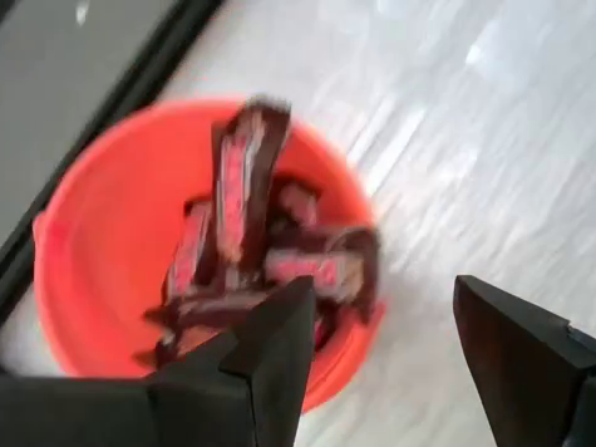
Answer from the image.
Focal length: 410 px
What vertical offset, in the gripper frame, lies between the dark brown candy bar seen at (250, 142) and the gripper's approach axis? Answer in cm. Format: JSON Count down as positive.
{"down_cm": -3.1}

What is the projected distance from the fingertips to the dark brown candy bar seen at (250, 142) along the approach direction? Answer in cm. Format: JSON
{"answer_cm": 8.4}

What forward distance along the approach axis separates the fingertips from the orange bucket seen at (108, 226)? Answer in cm. Format: JSON
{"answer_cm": 9.2}

Does the end effector need a leftward or rightward shift to align with the orange bucket? Format: JSON
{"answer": "left"}

For alignment with the dark brown candy bar seen at (250, 142), would you move the gripper left or right? Format: JSON
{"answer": "left"}

